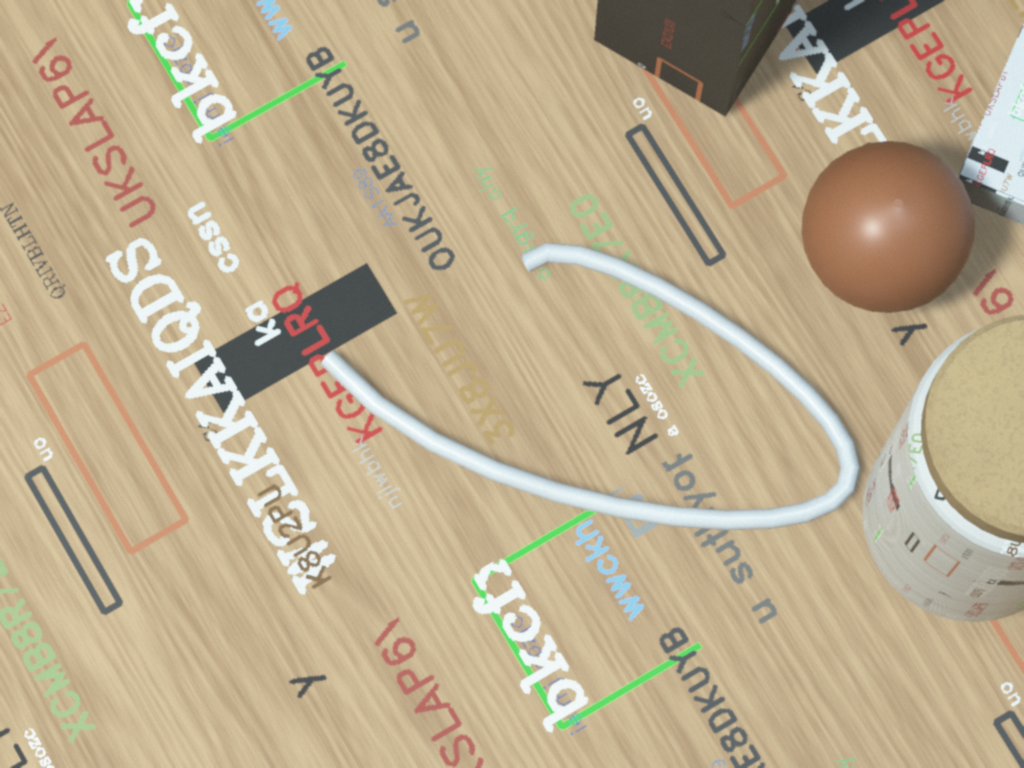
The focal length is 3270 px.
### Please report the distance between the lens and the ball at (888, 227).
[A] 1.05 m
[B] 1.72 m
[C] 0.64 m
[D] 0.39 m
[A] 1.05 m

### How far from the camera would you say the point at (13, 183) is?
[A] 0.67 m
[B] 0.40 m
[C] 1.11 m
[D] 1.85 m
[C] 1.11 m

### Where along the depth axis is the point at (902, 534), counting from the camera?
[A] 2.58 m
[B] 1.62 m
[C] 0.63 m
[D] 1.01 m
[D] 1.01 m

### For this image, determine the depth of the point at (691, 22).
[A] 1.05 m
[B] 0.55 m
[A] 1.05 m

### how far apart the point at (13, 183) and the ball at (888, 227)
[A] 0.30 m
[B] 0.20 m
[A] 0.30 m

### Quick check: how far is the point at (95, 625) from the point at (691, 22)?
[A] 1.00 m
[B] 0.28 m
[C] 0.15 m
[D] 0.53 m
[B] 0.28 m

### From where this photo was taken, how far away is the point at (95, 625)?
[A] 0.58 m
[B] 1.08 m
[B] 1.08 m

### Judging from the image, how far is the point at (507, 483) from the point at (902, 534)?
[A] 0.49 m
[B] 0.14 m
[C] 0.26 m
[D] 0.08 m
[B] 0.14 m

